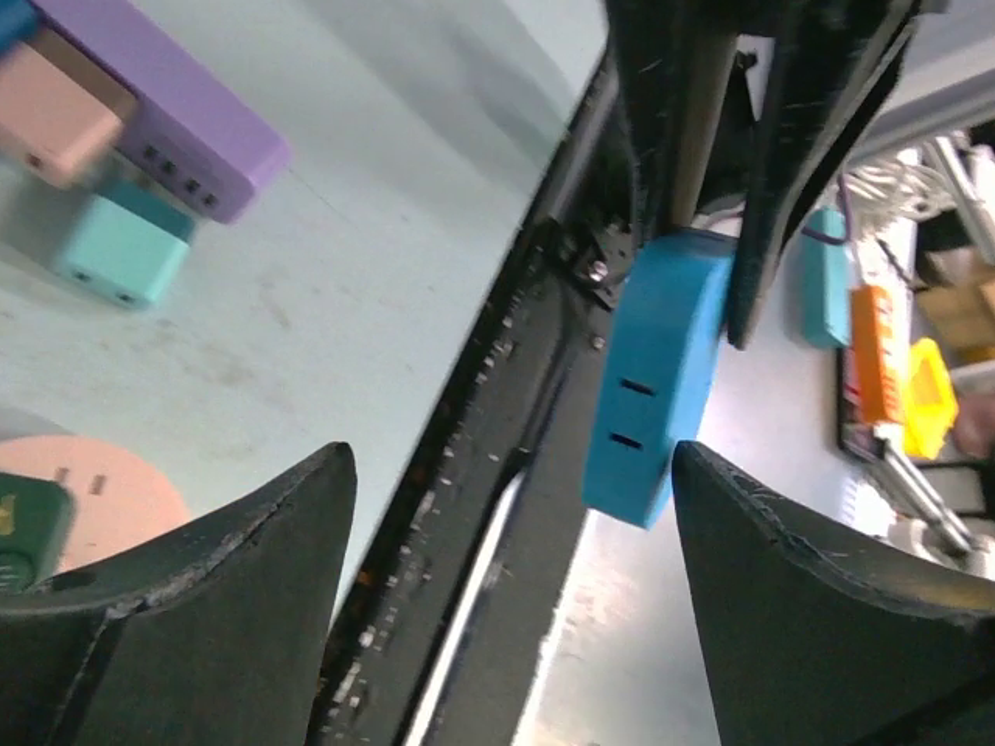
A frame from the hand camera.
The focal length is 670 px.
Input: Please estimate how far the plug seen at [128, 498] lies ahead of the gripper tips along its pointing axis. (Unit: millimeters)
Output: 49
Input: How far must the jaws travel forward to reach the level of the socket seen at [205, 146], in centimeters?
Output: 18
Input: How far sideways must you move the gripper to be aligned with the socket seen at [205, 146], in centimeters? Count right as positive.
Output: -13
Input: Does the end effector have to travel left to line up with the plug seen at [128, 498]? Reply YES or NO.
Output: YES.
